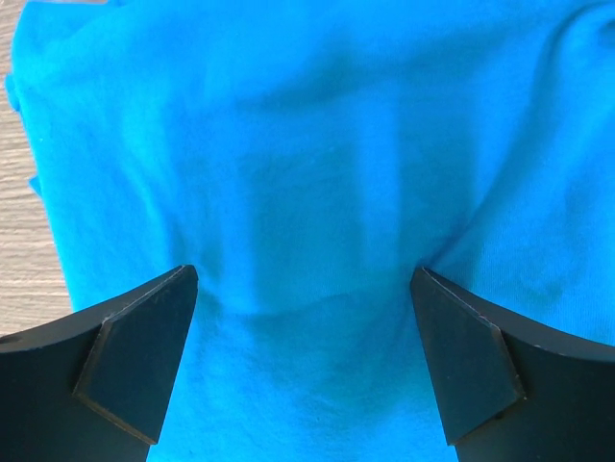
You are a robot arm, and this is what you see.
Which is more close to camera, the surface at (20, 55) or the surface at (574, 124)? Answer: The surface at (574, 124)
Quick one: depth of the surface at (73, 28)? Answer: 152 millimetres
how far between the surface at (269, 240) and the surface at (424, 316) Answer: 66 millimetres
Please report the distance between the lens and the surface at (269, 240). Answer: 153 millimetres
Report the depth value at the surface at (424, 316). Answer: 134 millimetres
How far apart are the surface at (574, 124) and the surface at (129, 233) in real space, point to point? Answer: 175 millimetres
